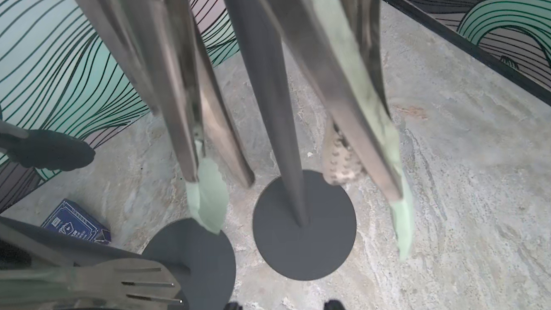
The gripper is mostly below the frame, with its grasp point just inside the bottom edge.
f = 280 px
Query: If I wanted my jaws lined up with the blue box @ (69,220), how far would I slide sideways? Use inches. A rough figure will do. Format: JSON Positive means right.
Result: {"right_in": -12}
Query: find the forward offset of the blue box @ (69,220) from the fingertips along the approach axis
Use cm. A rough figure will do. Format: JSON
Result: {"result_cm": 26}
